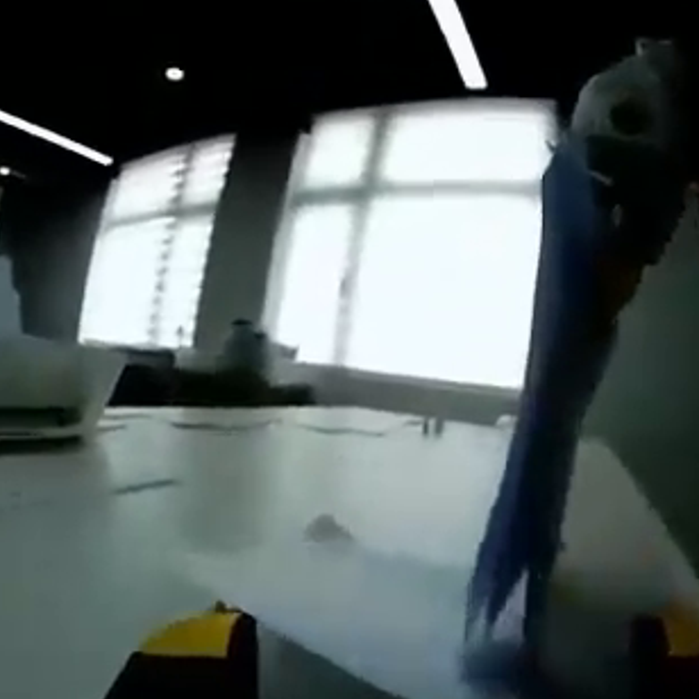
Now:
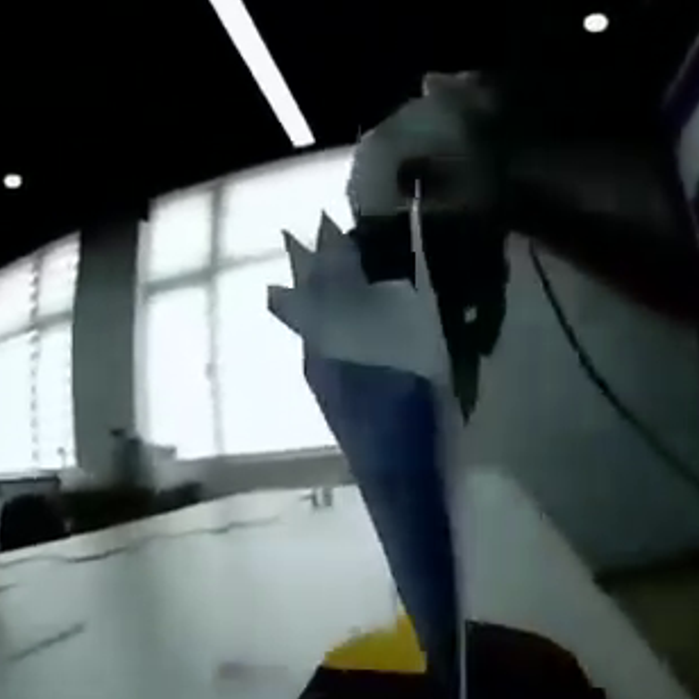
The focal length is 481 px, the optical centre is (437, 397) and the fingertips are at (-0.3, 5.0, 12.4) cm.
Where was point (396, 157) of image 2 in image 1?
[612, 96]
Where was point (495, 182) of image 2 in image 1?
[686, 145]
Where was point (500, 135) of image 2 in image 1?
[688, 109]
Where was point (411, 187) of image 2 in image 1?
[619, 125]
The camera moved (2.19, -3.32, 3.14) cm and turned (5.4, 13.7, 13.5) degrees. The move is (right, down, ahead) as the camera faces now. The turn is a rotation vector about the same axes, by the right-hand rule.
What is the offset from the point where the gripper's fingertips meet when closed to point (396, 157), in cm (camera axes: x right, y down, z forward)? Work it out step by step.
Match in image 1: (612, 96)
Lens distortion: too large to triangulate
Depth by eye ~ 20.1 cm
Right of the camera ~ -1.9 cm
Down from the camera ~ -11.1 cm
From the fingertips = (right, down, depth) - fingertips = (-1.9, -11.1, 20.1) - (-0.3, 5.0, 12.4) = (-1.6, -16.1, 7.7) cm
Between the fingers? no
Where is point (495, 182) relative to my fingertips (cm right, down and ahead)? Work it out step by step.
Match in image 1: (686, 145)
Lens distortion: too large to triangulate
Depth by eye ~ 22.1 cm
Right of the camera ~ 2.9 cm
Down from the camera ~ -10.7 cm
From the fingertips = (right, down, depth) - fingertips = (2.9, -10.7, 22.1) - (-0.3, 5.0, 12.4) = (3.2, -15.7, 9.7) cm
Between the fingers? no
